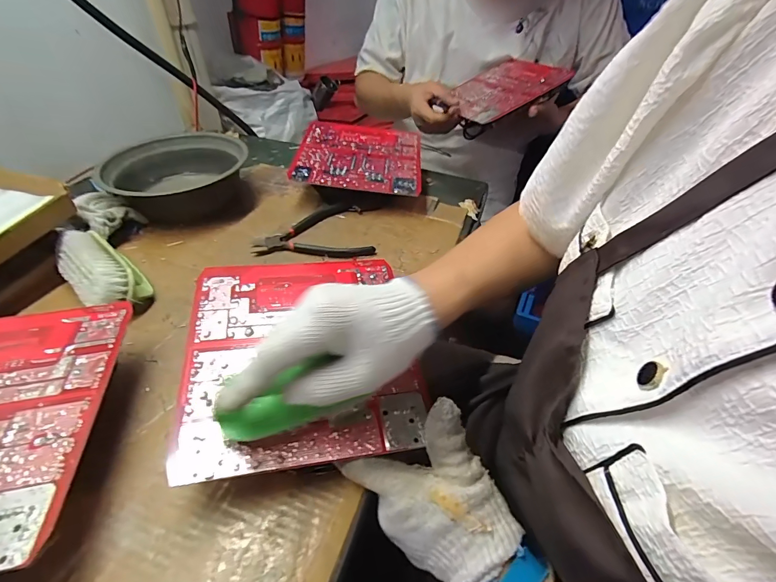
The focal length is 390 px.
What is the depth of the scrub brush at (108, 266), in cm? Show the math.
Opposite edges: (62, 230), (142, 304)
Actual size across the line of sight ~ 11.5 cm
Size in pixels = sqrt((142 - 62)**2 + (304 - 230)**2) = 109 px
Depth = focal length * actual size / size in pixels = 390 * 11.5 / 109 = 41.1 cm
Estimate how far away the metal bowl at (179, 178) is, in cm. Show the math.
Opposite edges: (92, 180), (248, 155)
Actual size across the line of sight ~ 22.9 cm
Size in pixels = sqrt((248 - 92)**2 + (180 - 155)**2) = 158 px
Depth = focal length * actual size / size in pixels = 390 * 22.9 / 158 = 56.5 cm
